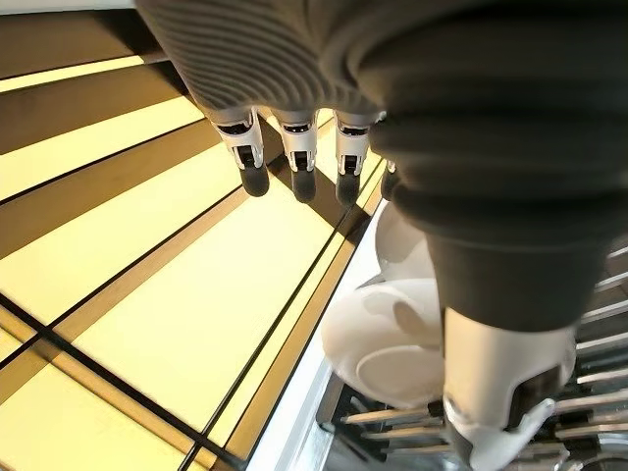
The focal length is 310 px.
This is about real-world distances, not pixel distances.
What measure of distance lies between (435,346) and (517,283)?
0.719 ft

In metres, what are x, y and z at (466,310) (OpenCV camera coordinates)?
(0.036, 0.014, 0.075)

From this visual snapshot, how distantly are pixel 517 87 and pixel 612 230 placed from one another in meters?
0.033

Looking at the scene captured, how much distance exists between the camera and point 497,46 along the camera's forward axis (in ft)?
0.150

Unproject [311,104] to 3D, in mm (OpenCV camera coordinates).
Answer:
(-3, -43, 90)

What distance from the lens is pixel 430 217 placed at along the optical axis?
0.067m

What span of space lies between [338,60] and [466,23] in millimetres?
26

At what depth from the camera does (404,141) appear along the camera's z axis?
0.205 ft

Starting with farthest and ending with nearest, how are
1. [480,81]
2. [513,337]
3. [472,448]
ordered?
[472,448] → [513,337] → [480,81]

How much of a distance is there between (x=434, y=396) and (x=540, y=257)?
0.947ft

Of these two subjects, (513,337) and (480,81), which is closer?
(480,81)

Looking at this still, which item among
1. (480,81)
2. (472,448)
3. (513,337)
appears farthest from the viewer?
(472,448)

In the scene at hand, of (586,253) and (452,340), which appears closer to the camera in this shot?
(586,253)

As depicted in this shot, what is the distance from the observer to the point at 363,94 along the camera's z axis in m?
0.074

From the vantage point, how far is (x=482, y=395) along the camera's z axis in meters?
0.087

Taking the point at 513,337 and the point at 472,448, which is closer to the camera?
the point at 513,337

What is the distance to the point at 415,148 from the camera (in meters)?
0.061

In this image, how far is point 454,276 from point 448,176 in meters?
0.024

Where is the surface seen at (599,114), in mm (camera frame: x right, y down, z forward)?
(43, -22, 47)

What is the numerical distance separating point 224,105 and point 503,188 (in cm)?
8.5

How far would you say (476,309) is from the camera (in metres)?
0.073

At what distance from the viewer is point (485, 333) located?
75 mm

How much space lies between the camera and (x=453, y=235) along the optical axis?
65 millimetres
